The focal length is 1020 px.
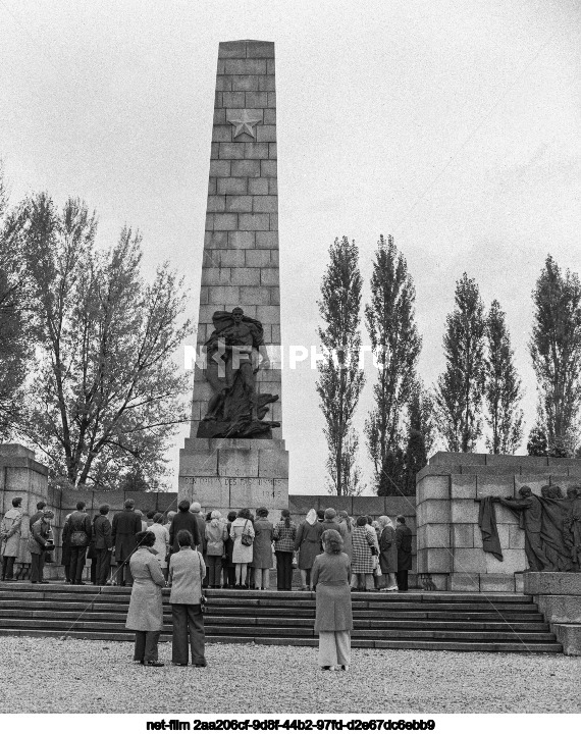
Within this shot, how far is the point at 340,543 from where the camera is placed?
437 inches

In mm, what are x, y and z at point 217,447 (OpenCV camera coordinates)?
(-1385, 1510, 19469)

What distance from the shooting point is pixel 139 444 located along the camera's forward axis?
2894 centimetres

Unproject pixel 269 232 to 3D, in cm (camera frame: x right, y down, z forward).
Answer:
(-44, -282, 2152)

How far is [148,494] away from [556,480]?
7.98m

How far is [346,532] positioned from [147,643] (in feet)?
16.2

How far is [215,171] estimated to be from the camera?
71.6 feet

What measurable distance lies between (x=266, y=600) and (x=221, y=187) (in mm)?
10314

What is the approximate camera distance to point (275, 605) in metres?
14.2

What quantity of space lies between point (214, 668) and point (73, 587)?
15.5 feet

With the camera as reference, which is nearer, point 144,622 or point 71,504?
point 144,622

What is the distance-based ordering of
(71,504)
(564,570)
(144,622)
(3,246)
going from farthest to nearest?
(3,246) → (71,504) → (564,570) → (144,622)

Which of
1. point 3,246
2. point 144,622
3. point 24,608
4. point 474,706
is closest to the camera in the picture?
point 474,706

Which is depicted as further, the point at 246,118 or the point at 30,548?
the point at 246,118

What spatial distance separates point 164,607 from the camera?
14125 mm

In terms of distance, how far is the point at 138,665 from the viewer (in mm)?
10828

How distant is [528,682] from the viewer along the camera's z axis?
10305mm

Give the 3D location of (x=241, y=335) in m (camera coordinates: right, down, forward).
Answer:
(-0.97, -0.62, 20.05)

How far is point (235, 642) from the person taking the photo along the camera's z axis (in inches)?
517

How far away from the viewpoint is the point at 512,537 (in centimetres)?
1847

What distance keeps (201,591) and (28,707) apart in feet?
9.82

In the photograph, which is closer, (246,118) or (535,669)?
(535,669)

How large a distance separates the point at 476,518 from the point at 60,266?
51.7 feet
